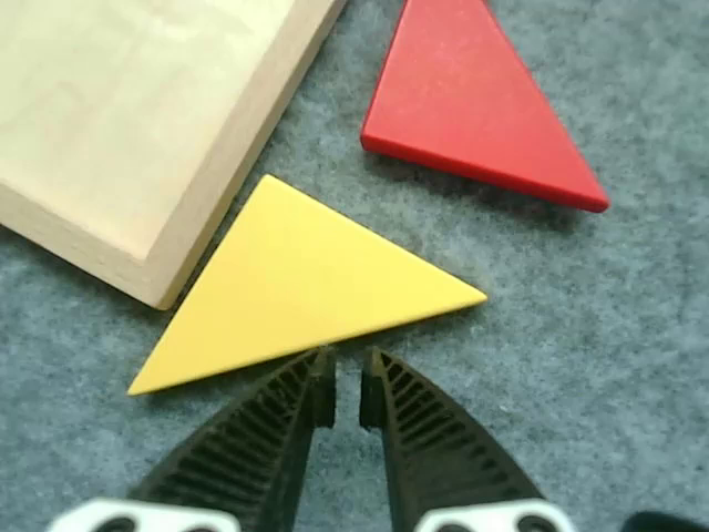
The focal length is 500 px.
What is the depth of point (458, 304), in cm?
12.7
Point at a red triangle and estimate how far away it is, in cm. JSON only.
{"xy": [471, 100], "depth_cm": 13.3}
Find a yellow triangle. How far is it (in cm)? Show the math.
Pixel: (305, 288)
Edges: (262, 177), (308, 348)
Apparent size = √((308 - 262)² + (348 - 177)²) = 177 px
True size ≈ 4.7 cm
Depth = focal length · true size / apparent size = 500 · 4.7 / 177 = 13.3 cm
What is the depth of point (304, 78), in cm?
14.7
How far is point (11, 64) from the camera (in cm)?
14.7
